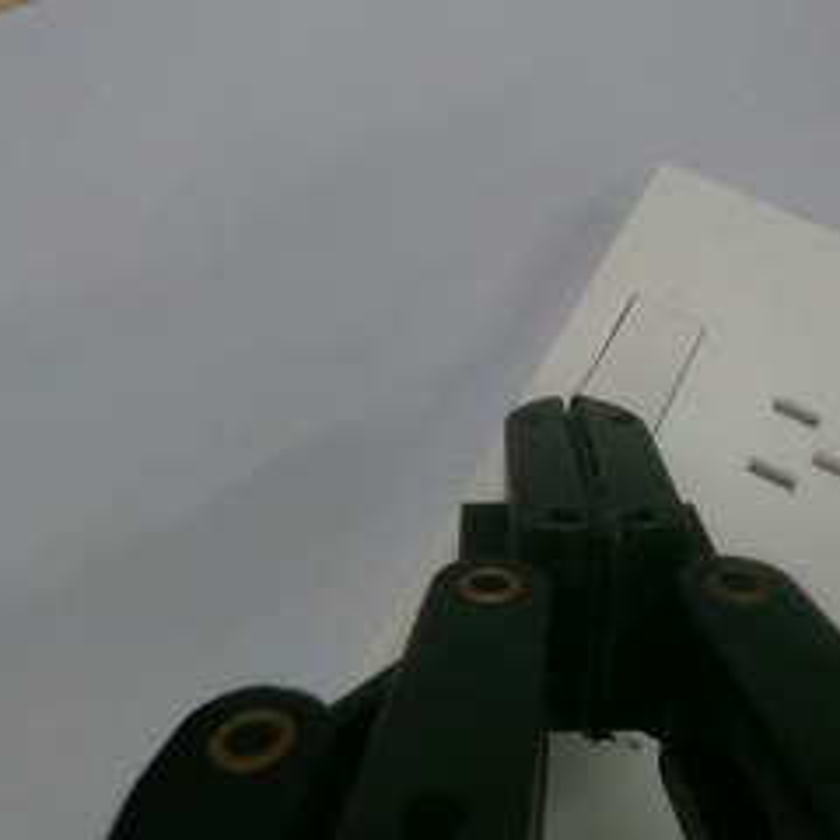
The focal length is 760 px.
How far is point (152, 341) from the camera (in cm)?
15.4
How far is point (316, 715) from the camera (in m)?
0.06
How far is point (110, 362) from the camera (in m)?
0.15
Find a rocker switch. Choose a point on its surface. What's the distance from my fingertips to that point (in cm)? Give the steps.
Where the fingertips would meet: at (555, 470), depth ≈ 11.4 cm
Rocker switch: at (642, 358), depth ≈ 12.8 cm
Ahead = object depth - fingertip depth = 12.8 - 11.4 = 1.4 cm
Right of the fingertips ≈ 1.6 cm
Down from the fingertips ≈ -1.8 cm
Total distance = sqrt(ahead^2 + right^2 + down^2) = sqrt(1.4^2 + 1.6^2 + (-1.8)^2) = 2.8 cm
